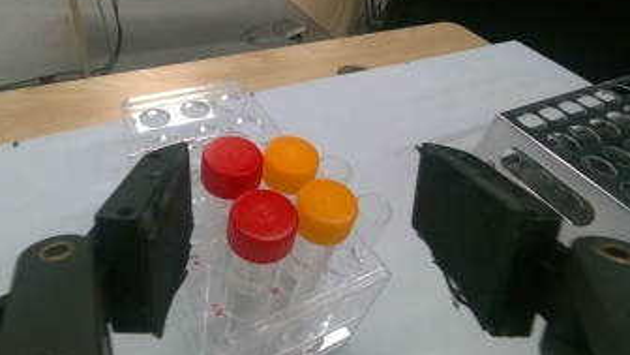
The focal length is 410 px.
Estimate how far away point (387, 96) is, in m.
0.408
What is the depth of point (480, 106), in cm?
41.6
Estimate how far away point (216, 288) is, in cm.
16.3
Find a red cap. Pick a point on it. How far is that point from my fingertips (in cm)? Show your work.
Where the fingertips would meet: pixel (296, 194), depth: about 11.4 cm
Red cap: pixel (263, 216), depth: about 11.9 cm
Forward = object depth - fingertip depth = 11.9 - 11.4 = 0.5 cm
Right of the fingertips: about -0.9 cm
Down from the fingertips: about 0.7 cm
Straight-line distance = sqrt(forward^2 + right^2 + down^2) = sqrt(0.5^2 + (-0.9)^2 + 0.7^2) = 1.2 cm
